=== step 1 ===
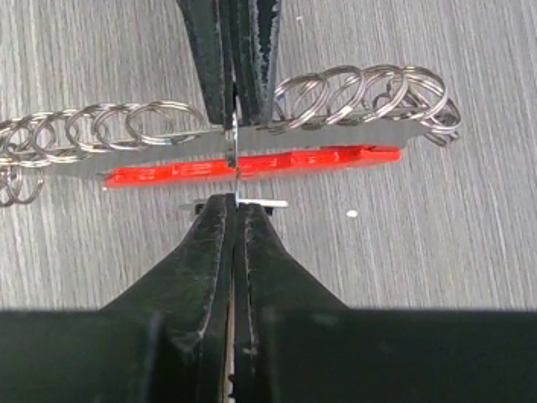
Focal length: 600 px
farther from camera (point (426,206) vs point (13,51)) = Point (426,206).
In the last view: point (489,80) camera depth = 361 mm.
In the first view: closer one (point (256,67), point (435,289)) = Point (256,67).
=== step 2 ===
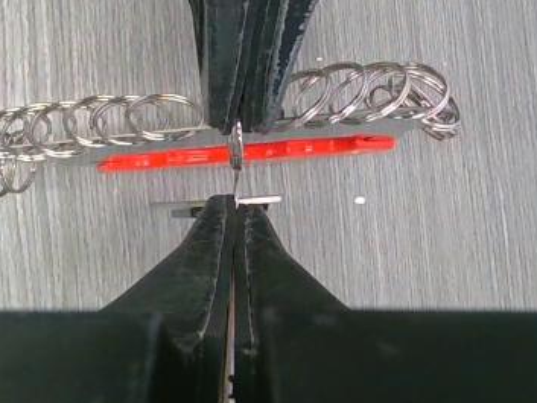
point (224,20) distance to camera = 111 mm.
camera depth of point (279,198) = 312 mm.
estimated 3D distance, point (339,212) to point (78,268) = 138 mm.
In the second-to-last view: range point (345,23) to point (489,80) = 96 mm.
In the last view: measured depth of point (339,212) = 327 mm.
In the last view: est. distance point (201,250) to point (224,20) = 43 mm.
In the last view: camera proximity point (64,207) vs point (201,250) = Point (201,250).
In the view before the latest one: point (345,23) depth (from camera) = 338 mm.
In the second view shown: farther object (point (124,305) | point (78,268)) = Point (78,268).
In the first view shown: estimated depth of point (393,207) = 342 mm.
